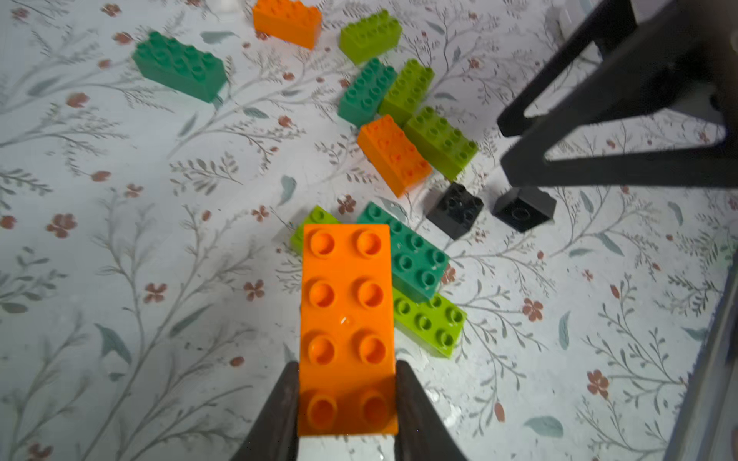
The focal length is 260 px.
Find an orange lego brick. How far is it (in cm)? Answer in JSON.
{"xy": [346, 304], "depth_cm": 8.1}
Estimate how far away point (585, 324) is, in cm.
20.7
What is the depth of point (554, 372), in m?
0.189
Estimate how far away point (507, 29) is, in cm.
34.0
